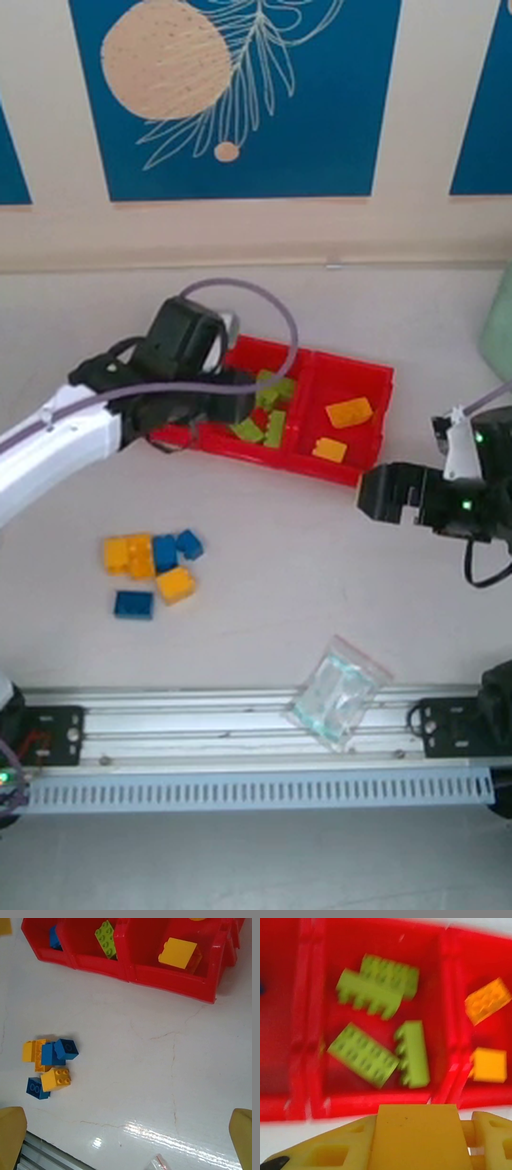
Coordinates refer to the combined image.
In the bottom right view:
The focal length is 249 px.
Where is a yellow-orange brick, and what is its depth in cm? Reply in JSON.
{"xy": [416, 1156], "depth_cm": 6.8}
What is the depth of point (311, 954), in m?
0.195
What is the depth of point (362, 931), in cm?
23.0
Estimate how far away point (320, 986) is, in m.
0.190
